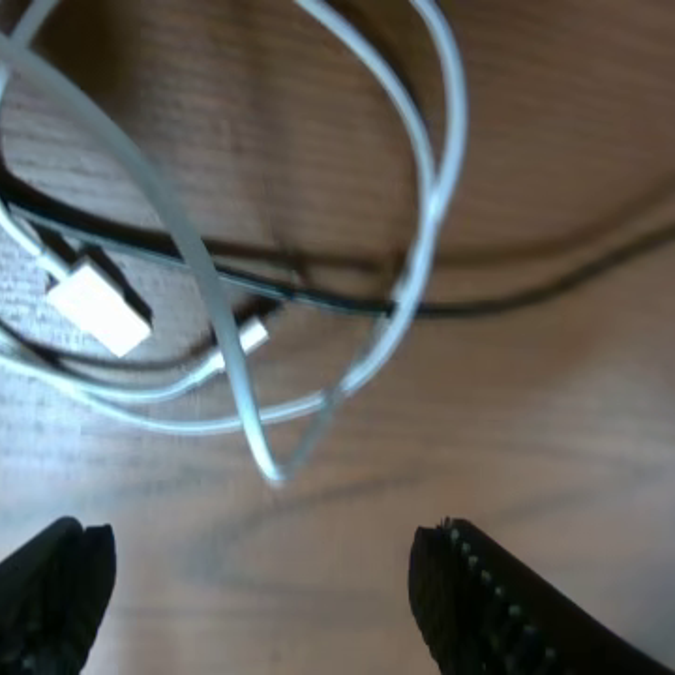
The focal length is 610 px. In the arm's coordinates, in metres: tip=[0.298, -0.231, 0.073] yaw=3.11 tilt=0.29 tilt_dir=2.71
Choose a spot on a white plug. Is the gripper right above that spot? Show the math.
White plug: pixel (87, 299)
Going straight down, the gripper lands at: (181, 308)
Offset right in the image ≈ -0.023 m
Offset up in the image ≈ 0.006 m
Image right, in the arm's axes = (cos(yaw), sin(yaw)) = (cos(3.11), sin(3.11)) = (-1.000, 0.032)
Image up, in the arm's axes = (-sin(yaw), cos(yaw)) = (-0.032, -1.000)
Move = offset right × image right + offset up × image up = -0.023 × (-1.000, 0.032) + 0.006 × (-0.032, -1.000) = (0.023, -0.007) m
Goal = tip + move = (0.298, -0.231) + (0.023, -0.007) = (0.321, -0.238) m
Distance to move = √(0.023² + (-0.007)²) = 0.024 m
Lined up (within 0.02 m)? 0.024 ≥ 0.02, so no
